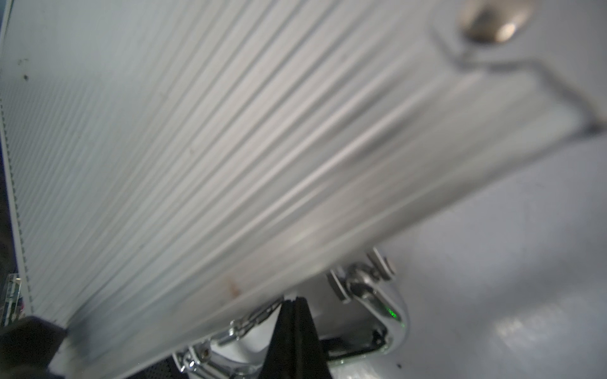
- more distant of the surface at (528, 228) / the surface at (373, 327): surface at (373, 327)
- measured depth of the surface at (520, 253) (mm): 67
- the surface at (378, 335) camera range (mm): 85
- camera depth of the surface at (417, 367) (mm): 79
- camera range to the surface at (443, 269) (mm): 76
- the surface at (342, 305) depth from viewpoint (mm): 93
